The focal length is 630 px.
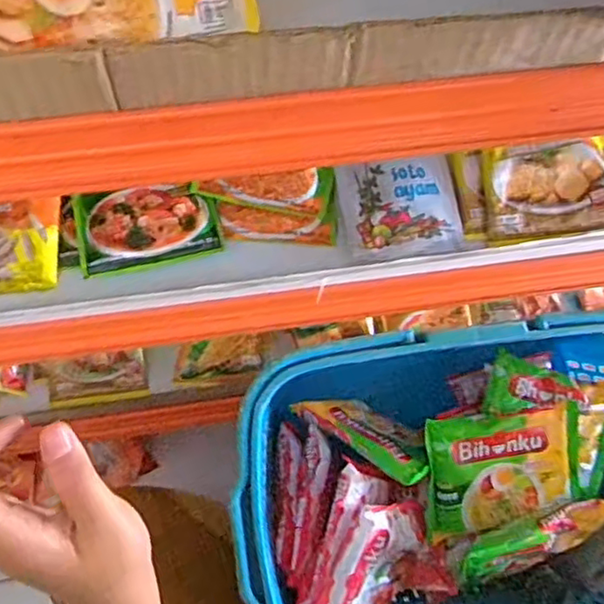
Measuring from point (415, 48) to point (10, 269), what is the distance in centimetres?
32.2

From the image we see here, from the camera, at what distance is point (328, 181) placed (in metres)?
0.479

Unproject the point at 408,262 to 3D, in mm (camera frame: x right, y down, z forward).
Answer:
(80, -30, 468)

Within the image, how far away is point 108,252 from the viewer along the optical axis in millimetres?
454

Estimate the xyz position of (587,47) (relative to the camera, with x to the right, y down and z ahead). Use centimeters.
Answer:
(12.8, -11.4, 28.0)

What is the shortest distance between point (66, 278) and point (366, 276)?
0.713 feet

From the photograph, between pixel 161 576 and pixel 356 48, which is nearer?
pixel 356 48

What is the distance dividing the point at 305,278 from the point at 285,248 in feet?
0.108

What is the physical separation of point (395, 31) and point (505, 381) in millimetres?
410

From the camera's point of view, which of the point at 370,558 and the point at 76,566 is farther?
the point at 370,558

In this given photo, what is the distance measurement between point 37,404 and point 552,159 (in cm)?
55.4

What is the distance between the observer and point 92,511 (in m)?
0.284

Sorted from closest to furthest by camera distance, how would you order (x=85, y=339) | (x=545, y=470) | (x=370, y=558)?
(x=85, y=339) → (x=370, y=558) → (x=545, y=470)

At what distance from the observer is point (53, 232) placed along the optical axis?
45.8 cm

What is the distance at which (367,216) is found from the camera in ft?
1.544

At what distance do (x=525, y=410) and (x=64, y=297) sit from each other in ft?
1.310

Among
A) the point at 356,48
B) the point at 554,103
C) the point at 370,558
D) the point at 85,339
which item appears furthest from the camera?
the point at 370,558

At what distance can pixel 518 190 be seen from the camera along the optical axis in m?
0.481

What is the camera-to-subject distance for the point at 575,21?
26.5 centimetres

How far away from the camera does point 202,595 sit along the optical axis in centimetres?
63.2

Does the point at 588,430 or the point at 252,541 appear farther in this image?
the point at 588,430

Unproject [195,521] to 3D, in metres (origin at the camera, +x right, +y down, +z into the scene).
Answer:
(-0.111, 0.229, 0.653)

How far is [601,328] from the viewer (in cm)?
50.1
